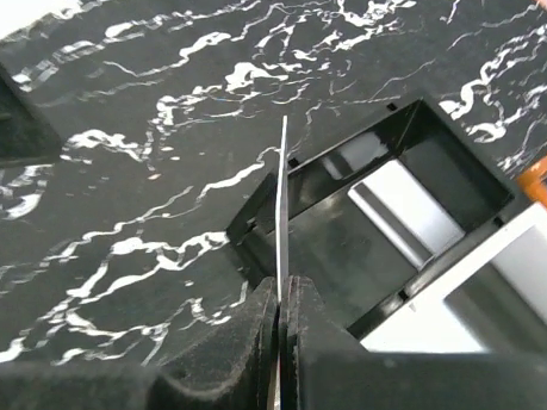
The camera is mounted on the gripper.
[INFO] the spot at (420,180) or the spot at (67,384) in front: spot at (67,384)
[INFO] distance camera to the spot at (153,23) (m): 0.475
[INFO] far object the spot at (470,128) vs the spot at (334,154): spot at (470,128)
